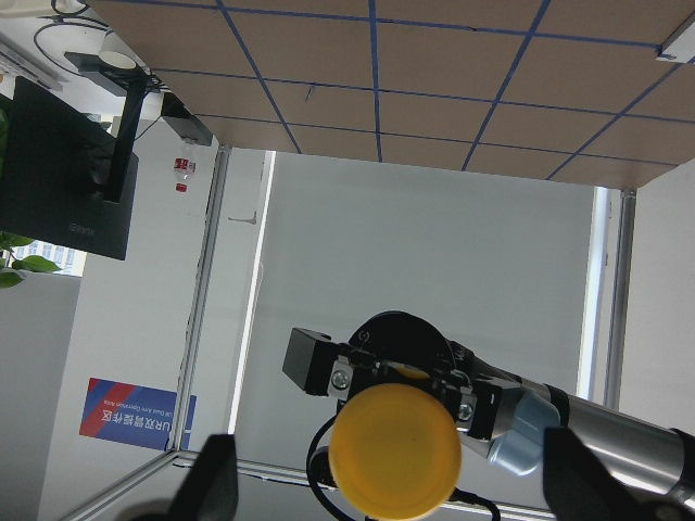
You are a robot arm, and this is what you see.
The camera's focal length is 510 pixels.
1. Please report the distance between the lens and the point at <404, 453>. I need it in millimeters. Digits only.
168
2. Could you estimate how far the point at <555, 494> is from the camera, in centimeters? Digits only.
13.8
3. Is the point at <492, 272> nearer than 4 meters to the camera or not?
yes
